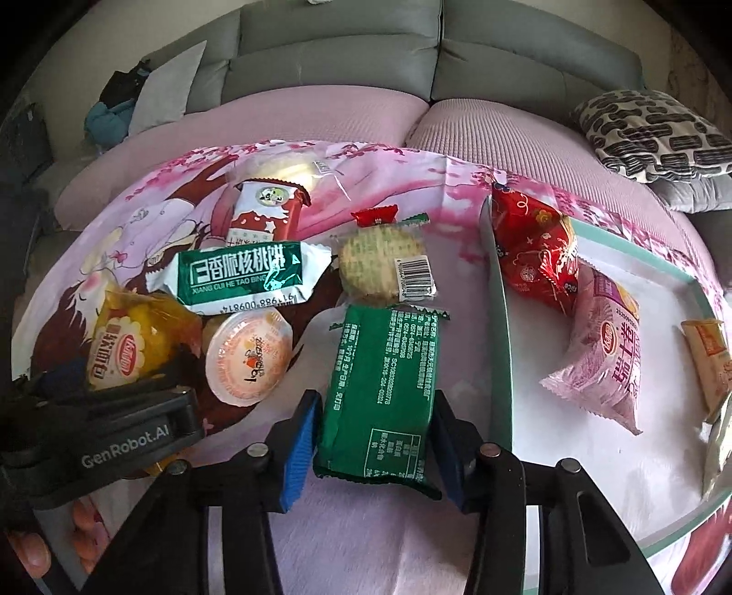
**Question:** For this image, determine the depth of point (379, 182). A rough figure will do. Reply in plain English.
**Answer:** Along the camera's viewing axis, point (379, 182) is 23 centimeters out.

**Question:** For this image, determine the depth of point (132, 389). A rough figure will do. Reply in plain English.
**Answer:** Along the camera's viewing axis, point (132, 389) is 8 centimeters out.

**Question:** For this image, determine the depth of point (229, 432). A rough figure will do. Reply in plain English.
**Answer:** Along the camera's viewing axis, point (229, 432) is 12 centimeters out.

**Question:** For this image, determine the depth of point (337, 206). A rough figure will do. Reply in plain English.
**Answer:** Along the camera's viewing axis, point (337, 206) is 21 centimeters out.

